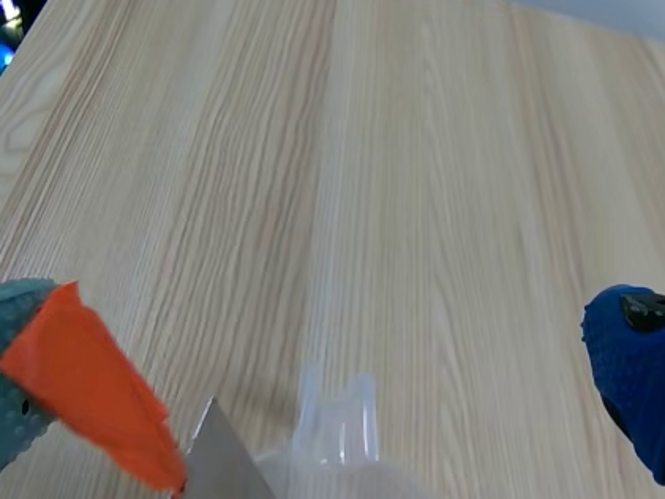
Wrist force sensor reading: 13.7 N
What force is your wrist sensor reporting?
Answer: My wrist sensor is reporting 13.7 N.
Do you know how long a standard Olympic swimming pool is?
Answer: A standard Olympic swimming pool is 50 metres long.
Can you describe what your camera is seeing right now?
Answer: I see a light wood-grain surface, with a textured grey-blue tip with something bright orange on it at the left, a textured blue tip at the right, and a clear plastic piece beside a grey panel at the bottom.
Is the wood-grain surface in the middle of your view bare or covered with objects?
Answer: The middle of the wood-grain surface is bare.
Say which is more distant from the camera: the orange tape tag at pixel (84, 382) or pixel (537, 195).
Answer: pixel (537, 195)
